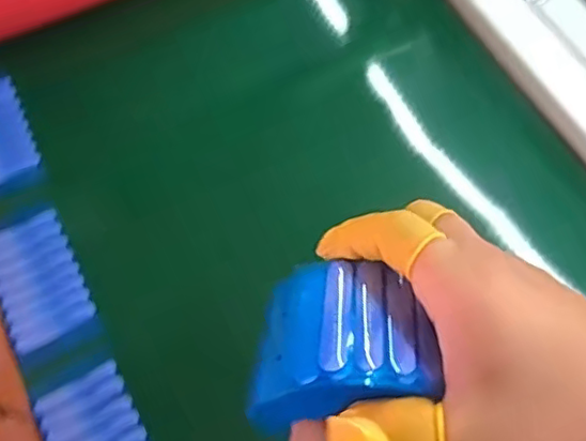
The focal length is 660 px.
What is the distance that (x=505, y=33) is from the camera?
498mm

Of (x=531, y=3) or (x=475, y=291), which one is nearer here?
(x=475, y=291)

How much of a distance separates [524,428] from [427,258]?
0.07 meters

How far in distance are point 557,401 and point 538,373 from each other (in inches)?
0.44

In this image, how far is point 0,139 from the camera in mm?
544

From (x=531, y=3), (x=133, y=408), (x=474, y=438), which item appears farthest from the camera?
(x=531, y=3)

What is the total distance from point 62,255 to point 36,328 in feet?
0.17

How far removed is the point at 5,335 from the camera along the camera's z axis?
0.45 metres

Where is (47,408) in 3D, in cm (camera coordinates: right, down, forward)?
(-14.8, 11.5, 42.5)

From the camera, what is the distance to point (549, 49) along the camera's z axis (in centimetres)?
48.8

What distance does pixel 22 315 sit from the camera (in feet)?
1.52

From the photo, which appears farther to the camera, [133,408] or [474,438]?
[133,408]

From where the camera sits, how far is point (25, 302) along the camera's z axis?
1.532 ft

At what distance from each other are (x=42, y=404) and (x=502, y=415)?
312mm

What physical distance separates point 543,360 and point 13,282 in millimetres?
380

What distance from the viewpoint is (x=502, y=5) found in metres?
0.51

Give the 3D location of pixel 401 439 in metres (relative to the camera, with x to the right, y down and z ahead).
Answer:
(0.037, 0.074, 0.218)

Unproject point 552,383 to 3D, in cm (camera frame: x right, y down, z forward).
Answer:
(8.5, 5.3, 20.5)

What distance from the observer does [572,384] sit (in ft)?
0.66

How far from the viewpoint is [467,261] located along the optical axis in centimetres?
22.6

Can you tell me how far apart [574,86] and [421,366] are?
32.6 cm

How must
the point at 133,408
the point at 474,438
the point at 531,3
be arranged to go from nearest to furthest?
the point at 474,438 → the point at 133,408 → the point at 531,3

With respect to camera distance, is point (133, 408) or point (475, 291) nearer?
point (475, 291)
